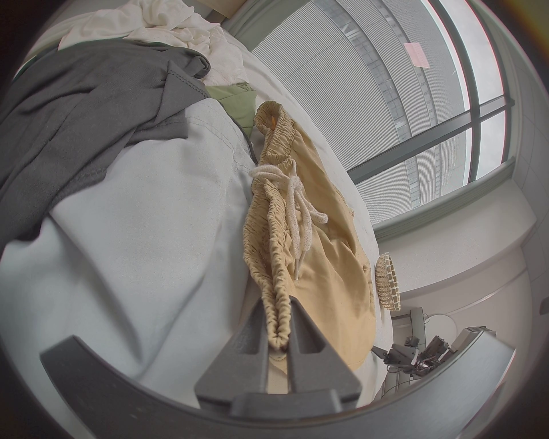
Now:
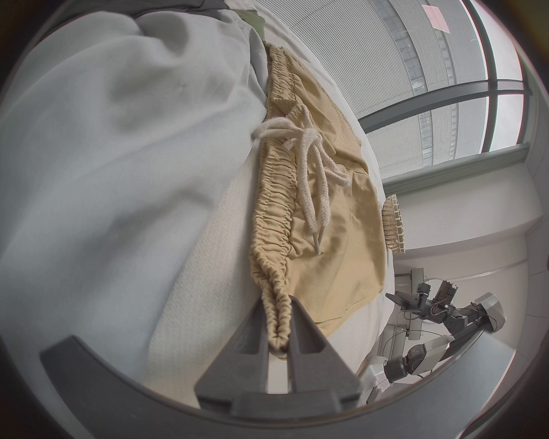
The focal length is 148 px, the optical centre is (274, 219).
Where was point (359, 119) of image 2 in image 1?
[349, 170]
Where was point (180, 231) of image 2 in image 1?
moved
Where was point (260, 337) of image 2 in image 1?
on the gripper
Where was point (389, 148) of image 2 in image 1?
[379, 195]
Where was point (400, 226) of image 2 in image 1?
[394, 288]
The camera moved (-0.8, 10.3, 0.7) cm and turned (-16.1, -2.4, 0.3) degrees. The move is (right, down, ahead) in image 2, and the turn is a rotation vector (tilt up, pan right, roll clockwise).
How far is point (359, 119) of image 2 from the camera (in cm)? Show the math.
Same point in image 1: (349, 170)
Lens distortion: too large to triangulate
Depth ≈ 112.5 cm
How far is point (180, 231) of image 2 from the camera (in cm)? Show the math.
Same point in image 1: it moved, so can't triangulate
Depth ≈ 4.7 cm
